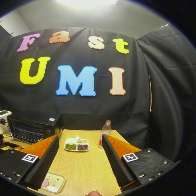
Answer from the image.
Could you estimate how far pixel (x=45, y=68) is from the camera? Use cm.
Looks like 60.6 centimeters.
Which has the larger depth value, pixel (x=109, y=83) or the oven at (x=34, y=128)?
Pixel (x=109, y=83) sits farther back.
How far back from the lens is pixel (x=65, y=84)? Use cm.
Pixel (x=65, y=84) sits about 64.8 centimeters away.
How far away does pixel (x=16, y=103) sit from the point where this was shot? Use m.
Roughly 0.532 meters from the viewpoint.
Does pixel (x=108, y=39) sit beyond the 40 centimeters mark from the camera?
yes
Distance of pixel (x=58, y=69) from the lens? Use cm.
Depth: 63.5 centimeters.
